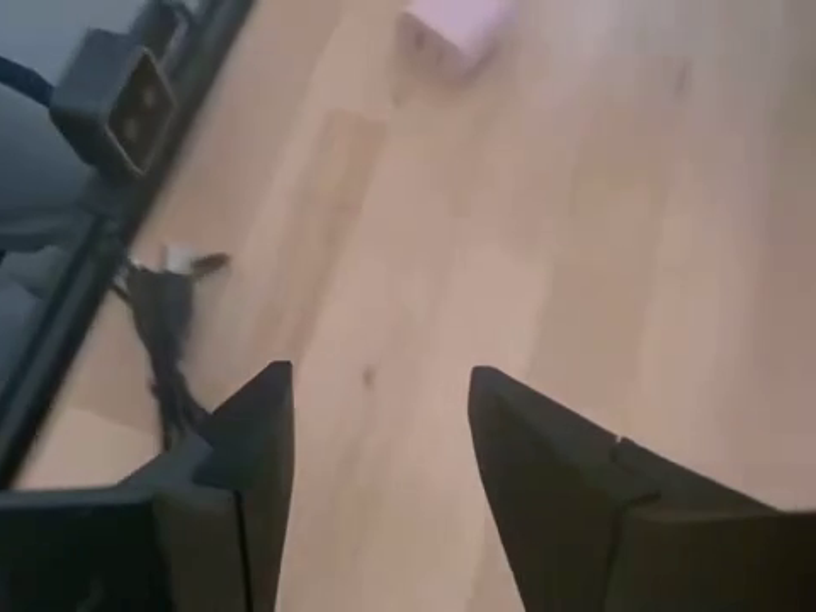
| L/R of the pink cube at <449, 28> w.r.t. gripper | right |
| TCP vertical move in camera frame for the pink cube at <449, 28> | up |
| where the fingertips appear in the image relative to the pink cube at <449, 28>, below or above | below |
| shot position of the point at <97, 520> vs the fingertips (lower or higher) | lower |
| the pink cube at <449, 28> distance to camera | 0.259 m |
